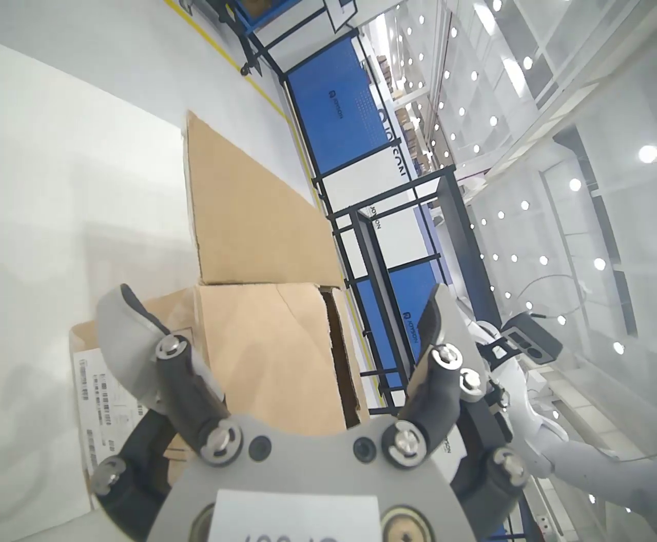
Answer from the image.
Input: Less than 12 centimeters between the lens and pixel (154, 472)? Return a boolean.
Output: True
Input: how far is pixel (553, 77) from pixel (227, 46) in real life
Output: The 3D distance between pixel (227, 46) and pixel (553, 77) comes to 4427 millimeters.
